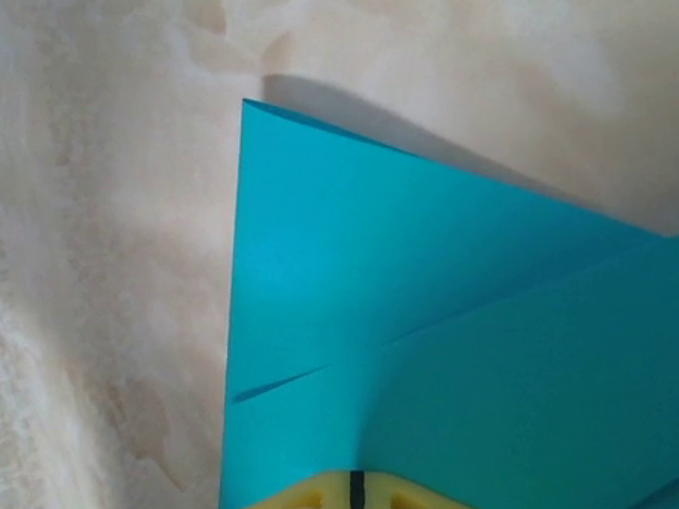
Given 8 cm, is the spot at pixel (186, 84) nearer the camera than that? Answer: no
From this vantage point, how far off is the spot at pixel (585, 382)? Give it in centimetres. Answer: around 6.4 cm
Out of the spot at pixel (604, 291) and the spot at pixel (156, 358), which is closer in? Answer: the spot at pixel (604, 291)
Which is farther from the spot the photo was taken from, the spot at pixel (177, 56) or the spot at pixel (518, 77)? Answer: the spot at pixel (177, 56)
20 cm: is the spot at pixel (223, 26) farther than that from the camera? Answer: no
